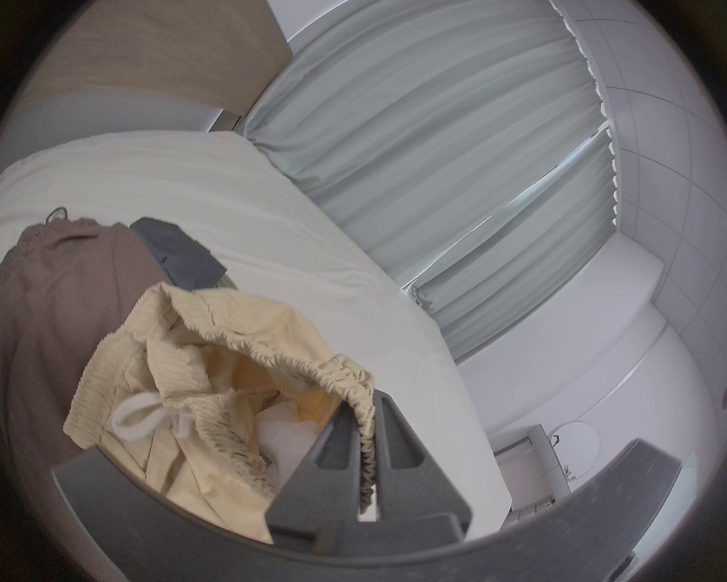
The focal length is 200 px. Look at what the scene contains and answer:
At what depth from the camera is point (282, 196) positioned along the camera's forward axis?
689mm

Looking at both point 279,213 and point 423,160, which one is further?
point 423,160

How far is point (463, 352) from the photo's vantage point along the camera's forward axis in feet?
6.436

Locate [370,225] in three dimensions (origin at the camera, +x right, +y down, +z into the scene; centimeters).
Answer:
(4.1, -39.1, 113.9)

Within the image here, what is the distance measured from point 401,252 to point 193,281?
46.87 inches

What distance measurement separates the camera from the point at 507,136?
0.813 meters

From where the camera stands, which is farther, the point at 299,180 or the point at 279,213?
the point at 299,180

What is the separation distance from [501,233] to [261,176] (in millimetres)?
1485

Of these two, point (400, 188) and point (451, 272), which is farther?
point (451, 272)

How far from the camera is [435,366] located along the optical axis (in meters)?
0.889

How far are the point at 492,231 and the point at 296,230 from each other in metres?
1.268

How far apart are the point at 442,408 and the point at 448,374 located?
406 millimetres

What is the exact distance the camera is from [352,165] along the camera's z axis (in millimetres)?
921

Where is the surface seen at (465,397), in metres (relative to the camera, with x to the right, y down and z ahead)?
(0.603, 0.626, 0.992)

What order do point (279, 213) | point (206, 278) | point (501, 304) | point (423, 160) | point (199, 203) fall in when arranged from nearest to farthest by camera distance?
point (206, 278) < point (199, 203) < point (279, 213) < point (423, 160) < point (501, 304)

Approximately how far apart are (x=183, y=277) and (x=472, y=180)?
134.6 centimetres

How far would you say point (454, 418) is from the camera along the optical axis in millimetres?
660

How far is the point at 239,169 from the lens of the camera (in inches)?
20.65

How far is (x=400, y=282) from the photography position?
4.597 ft

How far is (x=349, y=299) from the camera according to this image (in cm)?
61.2

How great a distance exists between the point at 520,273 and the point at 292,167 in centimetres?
192.1

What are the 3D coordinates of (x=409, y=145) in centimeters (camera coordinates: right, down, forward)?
(24.2, -76.4, 87.1)

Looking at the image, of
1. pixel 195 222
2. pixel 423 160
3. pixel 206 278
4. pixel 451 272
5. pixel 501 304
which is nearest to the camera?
pixel 206 278
